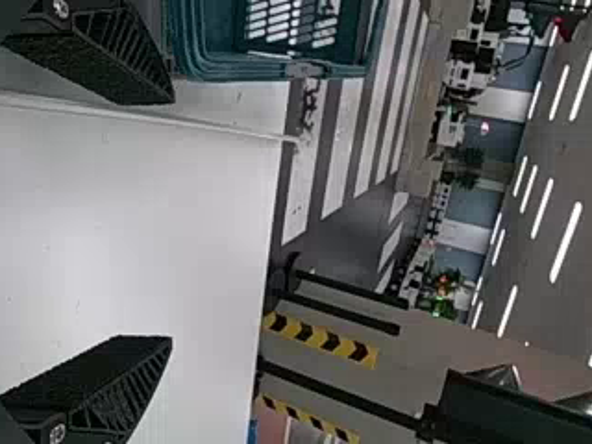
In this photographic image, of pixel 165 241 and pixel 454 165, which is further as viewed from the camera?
pixel 454 165

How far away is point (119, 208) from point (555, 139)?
970.6 cm

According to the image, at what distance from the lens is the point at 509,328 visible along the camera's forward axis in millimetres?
7634

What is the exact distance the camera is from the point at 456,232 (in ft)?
48.212

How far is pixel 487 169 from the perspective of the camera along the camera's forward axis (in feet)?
45.689

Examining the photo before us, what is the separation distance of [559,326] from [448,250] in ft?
33.372

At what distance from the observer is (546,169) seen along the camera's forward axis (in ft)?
27.127

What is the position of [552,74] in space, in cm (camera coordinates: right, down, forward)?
(701.3, -403.9, 1042.2)

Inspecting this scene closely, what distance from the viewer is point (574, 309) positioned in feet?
15.096

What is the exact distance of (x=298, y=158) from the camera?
263.6 cm

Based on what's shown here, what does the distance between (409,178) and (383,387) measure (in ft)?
15.299

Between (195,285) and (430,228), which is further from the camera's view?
(430,228)

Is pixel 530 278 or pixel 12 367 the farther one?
pixel 530 278

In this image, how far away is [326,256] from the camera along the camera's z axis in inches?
150.79

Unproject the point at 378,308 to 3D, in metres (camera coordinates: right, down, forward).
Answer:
(0.660, 0.688, 3.172)

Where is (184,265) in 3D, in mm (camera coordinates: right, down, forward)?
(-131, 51, 483)

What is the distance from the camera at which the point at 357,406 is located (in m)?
1.690

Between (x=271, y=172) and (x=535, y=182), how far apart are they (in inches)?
402.14

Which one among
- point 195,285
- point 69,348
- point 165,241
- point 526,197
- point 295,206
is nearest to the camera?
point 69,348

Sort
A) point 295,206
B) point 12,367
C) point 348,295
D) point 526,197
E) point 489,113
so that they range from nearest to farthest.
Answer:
1. point 12,367
2. point 295,206
3. point 348,295
4. point 526,197
5. point 489,113

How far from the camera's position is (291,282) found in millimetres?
3006

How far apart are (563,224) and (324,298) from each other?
4880 millimetres

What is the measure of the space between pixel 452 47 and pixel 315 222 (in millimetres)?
6837
